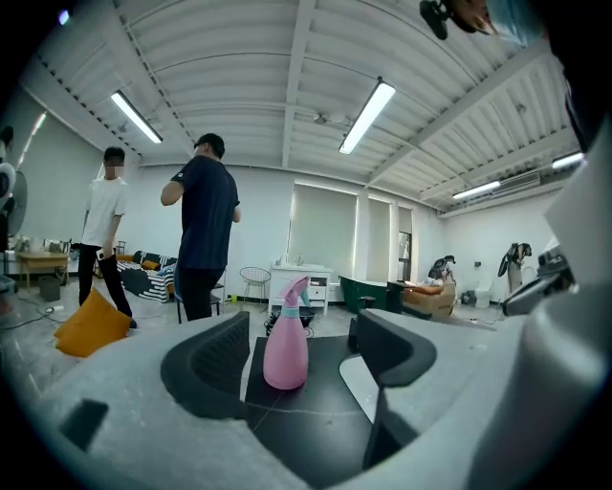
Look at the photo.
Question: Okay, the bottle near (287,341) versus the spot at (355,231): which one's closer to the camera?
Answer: the bottle near (287,341)

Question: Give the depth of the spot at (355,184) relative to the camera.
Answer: about 3.29m

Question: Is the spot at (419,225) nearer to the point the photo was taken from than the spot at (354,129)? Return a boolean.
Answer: false

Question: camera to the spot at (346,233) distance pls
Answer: about 3.22m

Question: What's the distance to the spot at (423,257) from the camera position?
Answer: about 3.43m

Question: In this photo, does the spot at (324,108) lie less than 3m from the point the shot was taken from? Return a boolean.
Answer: true

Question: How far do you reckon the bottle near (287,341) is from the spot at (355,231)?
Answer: about 3.31m

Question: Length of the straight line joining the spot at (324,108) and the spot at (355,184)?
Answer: about 2.13m

